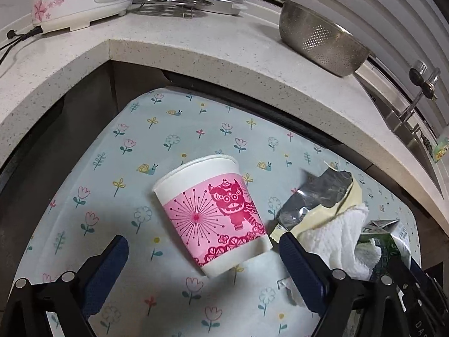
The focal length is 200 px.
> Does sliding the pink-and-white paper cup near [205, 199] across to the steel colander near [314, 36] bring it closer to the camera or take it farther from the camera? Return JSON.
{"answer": "farther"}
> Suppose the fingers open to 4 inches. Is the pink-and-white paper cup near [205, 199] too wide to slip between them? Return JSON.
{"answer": false}
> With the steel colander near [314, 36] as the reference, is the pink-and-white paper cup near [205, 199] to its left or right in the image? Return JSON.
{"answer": "left"}
